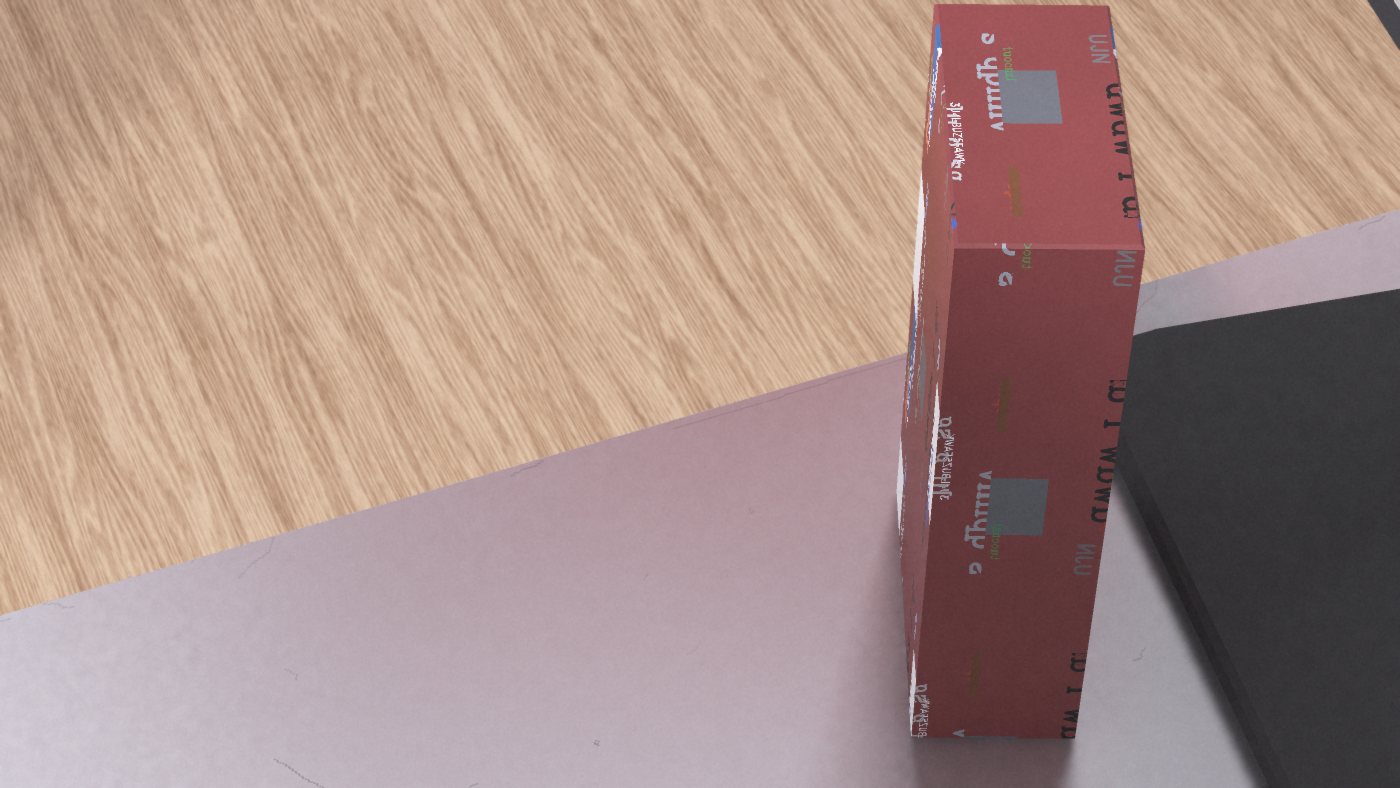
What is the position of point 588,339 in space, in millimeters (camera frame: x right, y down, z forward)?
(-67, -33, 1917)

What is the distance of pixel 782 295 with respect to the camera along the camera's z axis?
194.7 cm

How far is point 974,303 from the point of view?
69.4cm

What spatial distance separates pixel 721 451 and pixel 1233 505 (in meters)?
0.138

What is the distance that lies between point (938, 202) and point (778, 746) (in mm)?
152

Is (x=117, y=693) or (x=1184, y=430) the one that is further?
(x=1184, y=430)

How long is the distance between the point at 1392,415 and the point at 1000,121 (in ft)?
0.680

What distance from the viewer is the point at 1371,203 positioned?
2.014m

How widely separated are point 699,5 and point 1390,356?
4.288 ft

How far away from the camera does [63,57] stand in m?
2.105

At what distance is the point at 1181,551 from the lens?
2.725 ft

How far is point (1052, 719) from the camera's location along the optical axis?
2.598ft

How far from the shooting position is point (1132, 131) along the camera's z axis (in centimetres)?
206.2

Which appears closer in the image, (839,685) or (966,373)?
(966,373)

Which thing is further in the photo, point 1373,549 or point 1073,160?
point 1373,549

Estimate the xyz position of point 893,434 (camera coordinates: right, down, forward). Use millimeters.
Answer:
(53, 11, 874)

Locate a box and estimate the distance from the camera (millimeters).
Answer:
(1014,365), 707 millimeters

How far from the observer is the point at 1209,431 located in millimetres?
862
